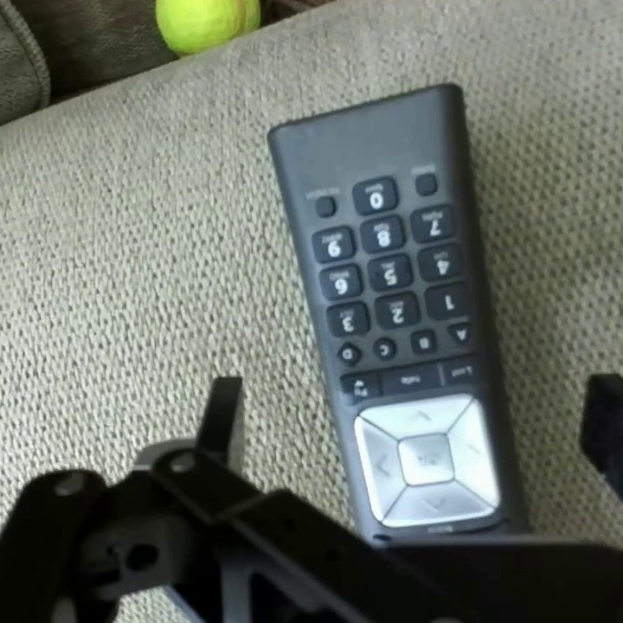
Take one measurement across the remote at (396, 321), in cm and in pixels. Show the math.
Actual size: about 4.6 cm
Opposite edges: (316, 334), (493, 306)
Apparent size = sqrt((493 - 316)^2 + (334 - 306)^2) = 179 px
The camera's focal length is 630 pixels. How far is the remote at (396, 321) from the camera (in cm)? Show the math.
Distance = focal length * actual size / apparent size = 630 * 4.6 / 179 = 16.2 cm
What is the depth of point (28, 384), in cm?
21.1
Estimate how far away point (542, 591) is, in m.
0.09
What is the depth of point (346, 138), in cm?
15.9
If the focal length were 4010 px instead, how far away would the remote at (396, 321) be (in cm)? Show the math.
Distance = focal length * actual size / apparent size = 4010 * 4.6 / 179 = 103.1 cm
